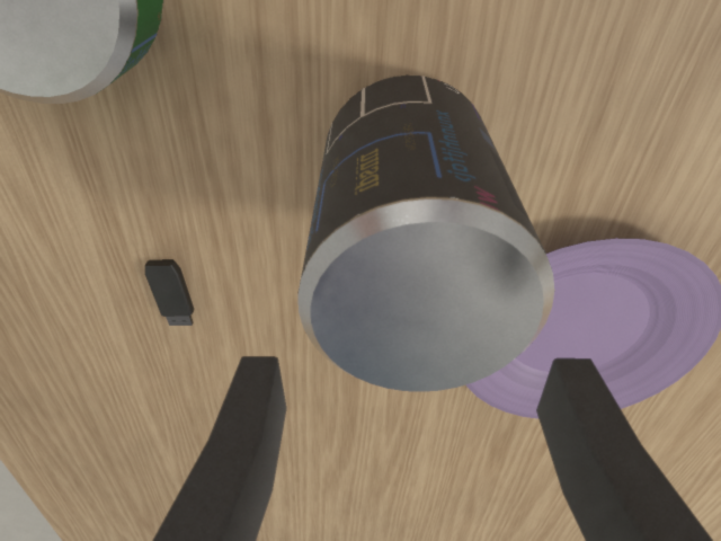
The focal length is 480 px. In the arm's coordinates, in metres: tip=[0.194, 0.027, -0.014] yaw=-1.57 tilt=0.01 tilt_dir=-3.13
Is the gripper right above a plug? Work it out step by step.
Plug: at (170, 291)
Where the gripper would land: (407, 317)
Gap right in the image ≈ -0.123 m
Gap up in the image ≈ -0.079 m (measured parallel to the ground, though from here the point appears above the landing spot)
Image right, in the arm's axes = (cos(yaw), sin(yaw)) = (cos(-1.57), sin(-1.57)) = (0.001, -1.000)
Image up, in the arm's axes = (-sin(yaw), cos(yaw)) = (1.000, 0.001)
Move = gap right * image right + gap up * image up = -0.123 * (0.001, -1.000) + (-0.079) * (1.000, 0.001) = (-0.079, 0.123) m
Target = tip + move = (0.194, 0.027) + (-0.079, 0.123) = (0.115, 0.150) m
Distance to move = sqrt((-0.079)^2 + 0.123^2) = 0.146 m
Lined up (within 0.02 m)? 0.146 >= 0.02, so no
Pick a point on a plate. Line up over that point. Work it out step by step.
Plate: at (616, 322)
Where the gripper would land: (407, 317)
Gap right in the image ≈ 0.133 m
Gap up in the image ≈ -0.105 m
Image right, in the arm's axes = (cos(yaw), sin(yaw)) = (cos(-1.57), sin(-1.57)) = (0.001, -1.000)
Image up, in the arm's axes = (-sin(yaw), cos(yaw)) = (1.000, 0.001)
Move = gap right * image right + gap up * image up = 0.133 * (0.001, -1.000) + (-0.105) * (1.000, 0.001) = (-0.105, -0.133) m
Target = tip + move = (0.194, 0.027) + (-0.105, -0.133) = (0.089, -0.106) m
Distance to move = sqrt((-0.105)^2 + (-0.133)^2) = 0.169 m
Lined up before the move (within 0.02 m)? 0.169 >= 0.02, so no
